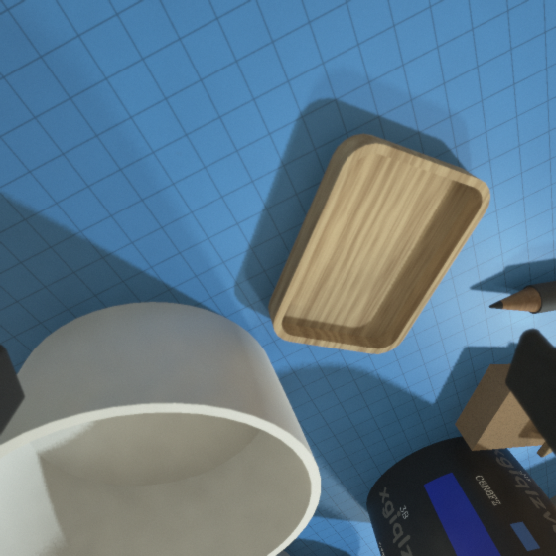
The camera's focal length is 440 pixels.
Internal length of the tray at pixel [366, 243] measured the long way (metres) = 0.086m
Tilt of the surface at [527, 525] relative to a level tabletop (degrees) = 88°
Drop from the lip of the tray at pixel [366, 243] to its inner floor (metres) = 0.009m
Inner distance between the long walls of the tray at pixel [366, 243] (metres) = 0.061m
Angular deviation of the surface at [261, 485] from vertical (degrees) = 7°
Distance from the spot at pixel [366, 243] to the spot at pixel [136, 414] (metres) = 0.135m
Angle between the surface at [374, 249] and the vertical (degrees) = 90°
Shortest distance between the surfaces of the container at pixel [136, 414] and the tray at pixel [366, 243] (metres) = 0.012m
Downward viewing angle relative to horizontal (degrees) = 54°
